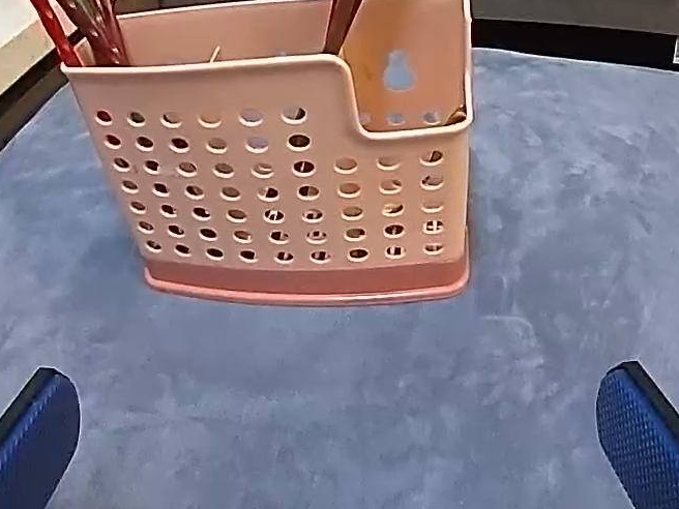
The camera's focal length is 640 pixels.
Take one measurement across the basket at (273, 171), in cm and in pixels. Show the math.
Actual span ≈ 15.9 cm
Opposite edges: (266, 0), (280, 303)
Apparent span = √((280 - 266)² + (303 - 0)²) = 303 px
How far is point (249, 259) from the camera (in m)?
0.332
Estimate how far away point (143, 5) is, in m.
0.781
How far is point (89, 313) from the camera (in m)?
0.351
